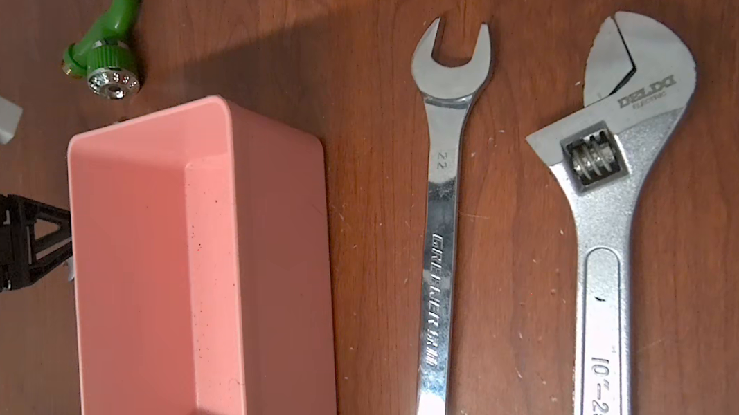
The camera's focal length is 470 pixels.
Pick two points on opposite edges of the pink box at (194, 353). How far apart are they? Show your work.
True size ~ 16.5 cm
Edge pixels: (80, 359), (332, 346)
Size in the image = sqrt((332 - 80)**2 + (359 - 346)**2) = 252 px
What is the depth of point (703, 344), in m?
0.186
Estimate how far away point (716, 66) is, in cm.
17.9
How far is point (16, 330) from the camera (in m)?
0.553
